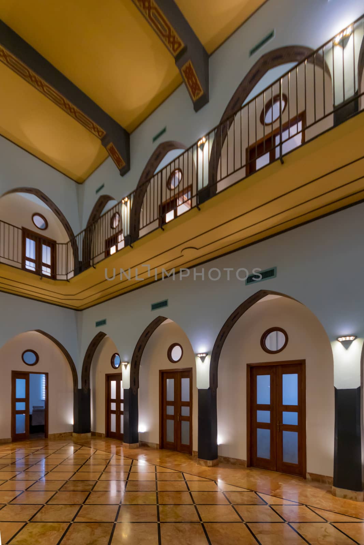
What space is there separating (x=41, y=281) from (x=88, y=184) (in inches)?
156

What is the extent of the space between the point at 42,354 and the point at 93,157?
21.9 ft

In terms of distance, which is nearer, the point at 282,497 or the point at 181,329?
the point at 282,497

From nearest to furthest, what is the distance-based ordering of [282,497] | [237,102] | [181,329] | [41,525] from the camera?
[41,525] → [282,497] → [237,102] → [181,329]

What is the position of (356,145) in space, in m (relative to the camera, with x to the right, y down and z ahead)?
(2.20, -1.60, 4.50)

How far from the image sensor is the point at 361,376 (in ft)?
17.6

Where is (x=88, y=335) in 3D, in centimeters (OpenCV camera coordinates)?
(-309, 206, 1179)

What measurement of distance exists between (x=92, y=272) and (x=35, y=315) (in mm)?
3195

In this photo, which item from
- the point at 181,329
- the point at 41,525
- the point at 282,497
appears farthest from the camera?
the point at 181,329

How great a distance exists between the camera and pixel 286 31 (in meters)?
6.27

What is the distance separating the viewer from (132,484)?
6227 mm

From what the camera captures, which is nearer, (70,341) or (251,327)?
(251,327)

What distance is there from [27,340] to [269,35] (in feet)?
34.6

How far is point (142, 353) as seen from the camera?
34.0 ft

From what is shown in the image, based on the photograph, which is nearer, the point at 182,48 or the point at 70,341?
the point at 182,48

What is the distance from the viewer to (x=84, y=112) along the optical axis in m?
9.40

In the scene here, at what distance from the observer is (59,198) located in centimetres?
1177

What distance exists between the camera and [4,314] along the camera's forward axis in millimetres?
10312

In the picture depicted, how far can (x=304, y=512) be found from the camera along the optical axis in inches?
192

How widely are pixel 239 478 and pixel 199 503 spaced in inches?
61.9

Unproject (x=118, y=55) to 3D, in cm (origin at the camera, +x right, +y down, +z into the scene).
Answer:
(-147, -503, 829)

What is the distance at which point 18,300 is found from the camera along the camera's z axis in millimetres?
10711

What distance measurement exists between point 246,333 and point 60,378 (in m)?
7.33
